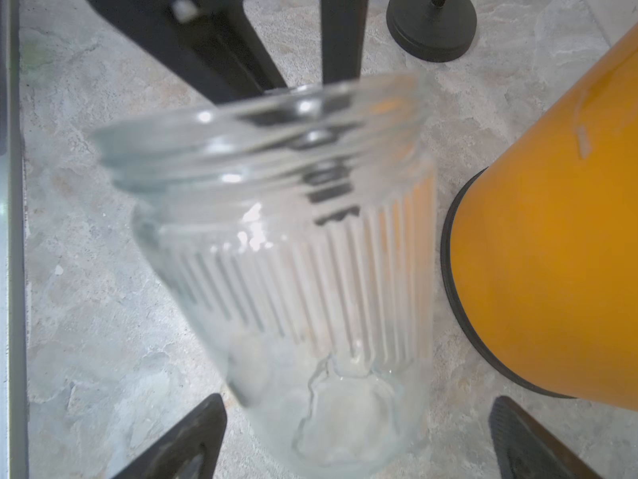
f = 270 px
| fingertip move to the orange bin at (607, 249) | right by 4.6in, up by 1.3in and forward by 2.1in |
